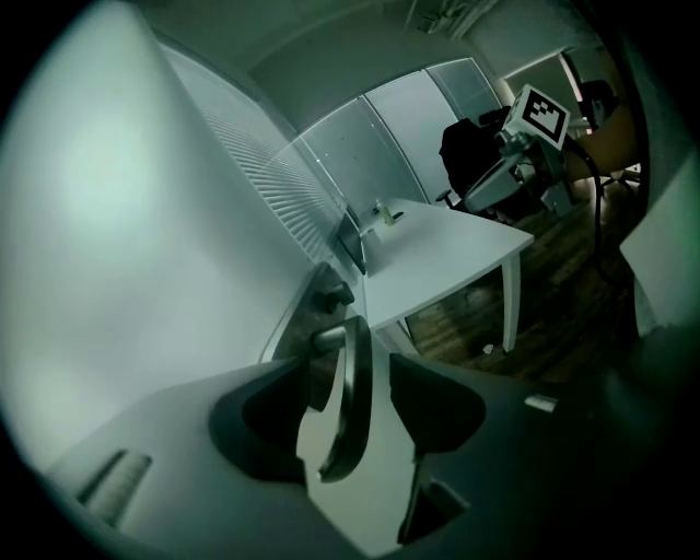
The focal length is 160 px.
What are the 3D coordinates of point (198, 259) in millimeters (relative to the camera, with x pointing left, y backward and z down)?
(190, -164, -19)

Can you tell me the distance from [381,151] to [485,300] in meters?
2.378

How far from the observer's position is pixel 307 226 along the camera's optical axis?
0.564m

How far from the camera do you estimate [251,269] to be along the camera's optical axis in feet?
0.799

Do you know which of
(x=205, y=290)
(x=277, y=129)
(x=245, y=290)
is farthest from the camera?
(x=277, y=129)

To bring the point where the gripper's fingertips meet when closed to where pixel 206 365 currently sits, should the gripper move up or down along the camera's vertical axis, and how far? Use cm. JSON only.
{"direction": "down", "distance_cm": 3.6}

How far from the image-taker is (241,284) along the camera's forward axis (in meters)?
0.212

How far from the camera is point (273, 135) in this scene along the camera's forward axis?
819 millimetres

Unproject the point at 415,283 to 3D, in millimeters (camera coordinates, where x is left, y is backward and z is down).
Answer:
(-220, -531, 30)

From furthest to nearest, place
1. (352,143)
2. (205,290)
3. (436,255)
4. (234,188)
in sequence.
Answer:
(352,143) → (436,255) → (234,188) → (205,290)

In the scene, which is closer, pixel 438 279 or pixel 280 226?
pixel 280 226

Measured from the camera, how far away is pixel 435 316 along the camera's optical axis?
1187mm

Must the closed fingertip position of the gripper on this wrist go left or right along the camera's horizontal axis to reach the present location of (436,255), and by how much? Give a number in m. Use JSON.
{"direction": "right", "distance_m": 0.318}

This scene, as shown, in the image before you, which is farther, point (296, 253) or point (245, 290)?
point (296, 253)

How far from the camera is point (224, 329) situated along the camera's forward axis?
0.521 feet

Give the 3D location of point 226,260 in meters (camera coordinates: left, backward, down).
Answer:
(0.178, -0.207, -0.020)

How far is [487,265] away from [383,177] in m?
2.415

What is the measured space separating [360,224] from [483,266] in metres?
1.553

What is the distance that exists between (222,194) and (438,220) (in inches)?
34.96

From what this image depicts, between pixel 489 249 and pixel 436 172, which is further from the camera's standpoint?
pixel 436 172

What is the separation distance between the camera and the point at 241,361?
0.156 metres

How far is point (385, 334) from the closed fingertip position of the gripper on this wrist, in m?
0.466

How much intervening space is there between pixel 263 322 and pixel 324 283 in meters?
0.109

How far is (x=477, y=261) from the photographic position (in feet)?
1.379

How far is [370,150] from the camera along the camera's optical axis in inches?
82.98

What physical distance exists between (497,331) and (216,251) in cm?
130.6

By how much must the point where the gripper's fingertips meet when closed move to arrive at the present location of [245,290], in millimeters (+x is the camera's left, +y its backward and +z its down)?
(158, -105, -31)
